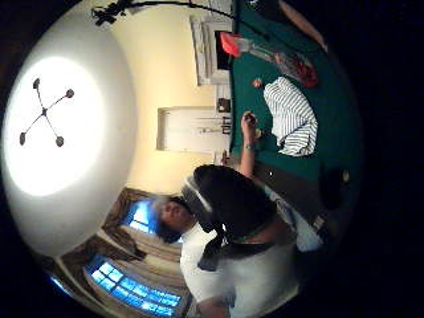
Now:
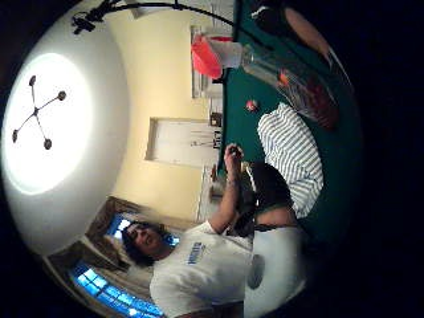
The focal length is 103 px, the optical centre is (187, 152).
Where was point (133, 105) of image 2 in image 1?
[139, 98]
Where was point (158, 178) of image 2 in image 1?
[170, 166]
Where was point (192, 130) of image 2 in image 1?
[200, 117]
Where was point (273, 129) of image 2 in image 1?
[275, 93]
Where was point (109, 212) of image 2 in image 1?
[124, 202]
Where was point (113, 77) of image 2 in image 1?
[117, 73]
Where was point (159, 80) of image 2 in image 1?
[164, 70]
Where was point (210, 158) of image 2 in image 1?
[219, 144]
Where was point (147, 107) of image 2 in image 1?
[154, 99]
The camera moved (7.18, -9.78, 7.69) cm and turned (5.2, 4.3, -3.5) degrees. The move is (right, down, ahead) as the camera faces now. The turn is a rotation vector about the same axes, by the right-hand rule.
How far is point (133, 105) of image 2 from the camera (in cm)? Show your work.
Match in image 1: (139, 98)
Lens distortion: too large to triangulate
Depth: about 311.7 cm
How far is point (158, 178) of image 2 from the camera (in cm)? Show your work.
Match in image 1: (170, 166)
Lens distortion: small
With the camera's turn undone = (170, 166) rotated by (-5.2, -4.3, 3.5) degrees = (160, 175)
Parallax in y = 175 - 178 = -3 px, too small to triangulate
Depth: about 294.5 cm
